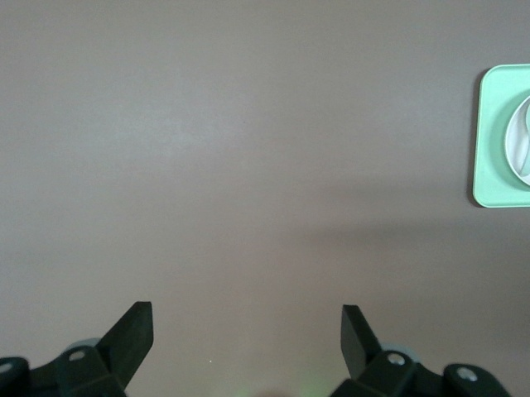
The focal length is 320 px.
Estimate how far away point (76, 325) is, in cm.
68.1
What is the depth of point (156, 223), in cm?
64.6
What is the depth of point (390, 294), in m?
0.66
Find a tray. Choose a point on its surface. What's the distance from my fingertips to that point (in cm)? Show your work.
Where the fingertips would meet: pixel (247, 323), depth ≈ 16.4 cm
Tray: pixel (492, 140), depth ≈ 60.6 cm
Forward = object depth - fingertip depth = 60.6 - 16.4 = 44.2 cm
Right of the fingertips ≈ 43.9 cm
Down from the fingertips ≈ -18.0 cm
Distance = sqrt(forward^2 + right^2 + down^2) = sqrt(44.2^2 + 43.9^2 + (-18.0)^2) = 64.8 cm
